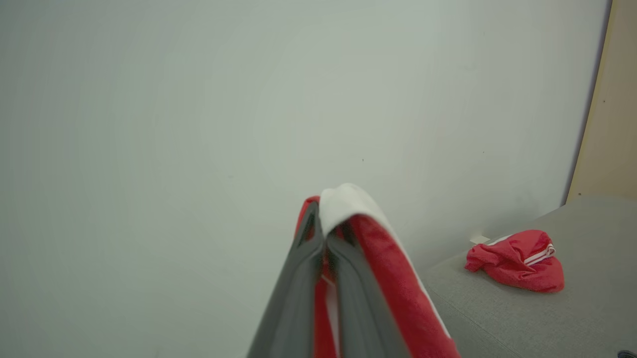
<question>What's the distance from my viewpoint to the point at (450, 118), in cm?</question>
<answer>82.3 cm.</answer>
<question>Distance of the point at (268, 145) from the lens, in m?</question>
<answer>0.592 m.</answer>
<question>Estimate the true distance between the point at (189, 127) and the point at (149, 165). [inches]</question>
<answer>4.5 in.</answer>
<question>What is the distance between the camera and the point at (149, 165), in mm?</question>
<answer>497 mm.</answer>
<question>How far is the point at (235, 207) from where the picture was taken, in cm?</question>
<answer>59.6 cm.</answer>
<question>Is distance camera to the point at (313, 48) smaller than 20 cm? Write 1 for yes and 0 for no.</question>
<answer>0</answer>
